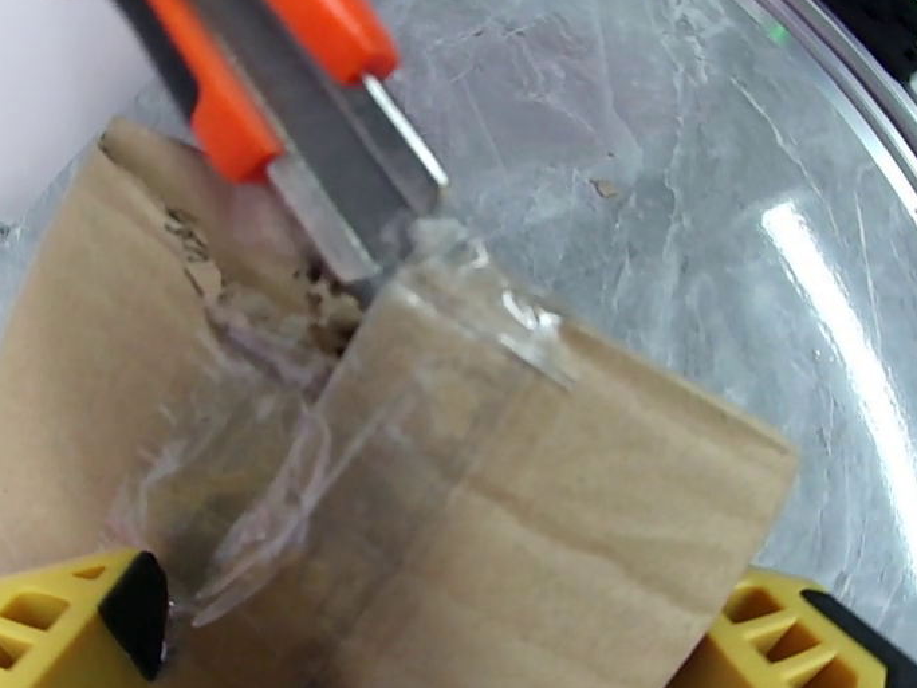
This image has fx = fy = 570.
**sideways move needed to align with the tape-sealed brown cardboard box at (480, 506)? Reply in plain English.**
The lateral offset of the tape-sealed brown cardboard box from the gripper fingertips is 0.8 cm to the right.

